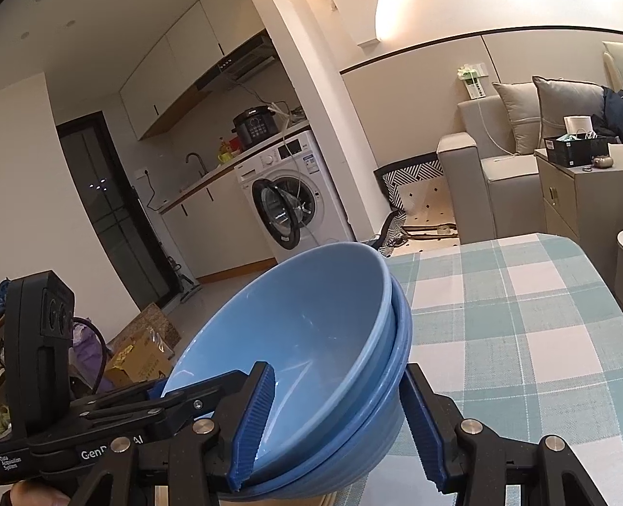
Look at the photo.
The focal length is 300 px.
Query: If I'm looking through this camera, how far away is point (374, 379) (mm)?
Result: about 95 millimeters
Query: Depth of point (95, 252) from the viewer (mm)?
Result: about 1536 millimeters
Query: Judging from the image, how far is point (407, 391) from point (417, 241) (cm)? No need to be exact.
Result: about 171 centimeters
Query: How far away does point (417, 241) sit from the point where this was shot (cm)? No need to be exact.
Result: about 170 centimeters
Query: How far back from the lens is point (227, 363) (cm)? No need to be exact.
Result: about 20 centimeters
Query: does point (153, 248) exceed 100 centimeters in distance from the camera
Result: yes
